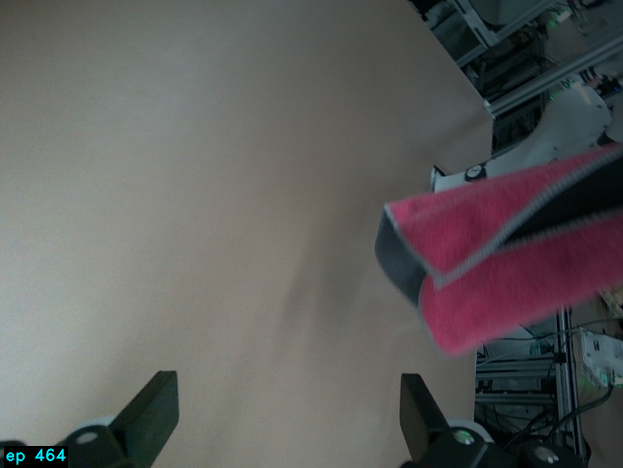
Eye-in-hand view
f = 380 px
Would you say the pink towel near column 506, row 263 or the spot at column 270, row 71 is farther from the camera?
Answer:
The spot at column 270, row 71
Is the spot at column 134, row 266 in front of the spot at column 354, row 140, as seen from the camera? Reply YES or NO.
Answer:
YES
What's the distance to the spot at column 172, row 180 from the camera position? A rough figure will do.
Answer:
554 millimeters
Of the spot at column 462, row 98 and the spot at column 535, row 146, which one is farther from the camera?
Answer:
The spot at column 462, row 98
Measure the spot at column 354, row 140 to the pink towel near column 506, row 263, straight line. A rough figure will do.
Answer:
617 millimeters
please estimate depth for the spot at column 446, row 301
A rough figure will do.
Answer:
313 millimeters
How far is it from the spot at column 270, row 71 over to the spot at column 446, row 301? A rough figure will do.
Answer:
622 millimeters
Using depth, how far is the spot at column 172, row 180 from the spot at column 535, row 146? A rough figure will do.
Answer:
780 millimeters
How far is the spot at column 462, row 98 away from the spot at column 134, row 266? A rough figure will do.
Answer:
1283 millimeters
